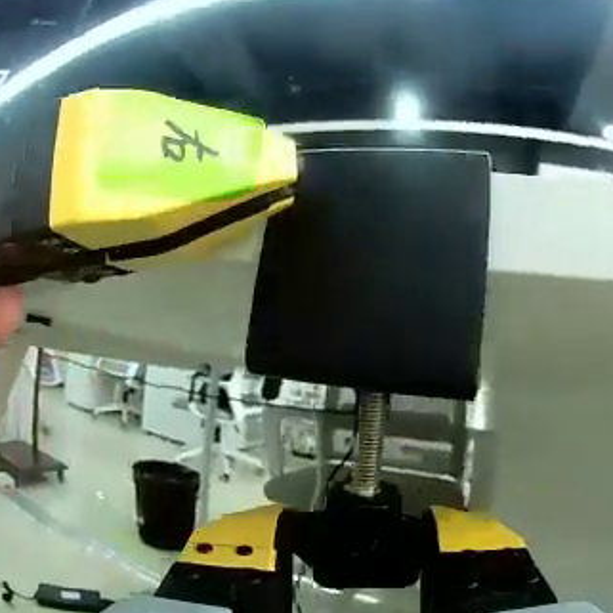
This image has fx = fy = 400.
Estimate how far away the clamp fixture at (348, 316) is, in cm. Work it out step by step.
True size ≈ 4.7 cm
Opposite edges: (250, 308), (482, 328)
Size in the image = √((482 − 250)² + (328 − 308)²) = 233 px
Depth = focal length × true size / size in the image = 400 × 4.7 / 233 = 8.1 cm
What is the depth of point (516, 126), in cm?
289.3
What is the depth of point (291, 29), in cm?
228.7
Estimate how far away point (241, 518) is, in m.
0.090
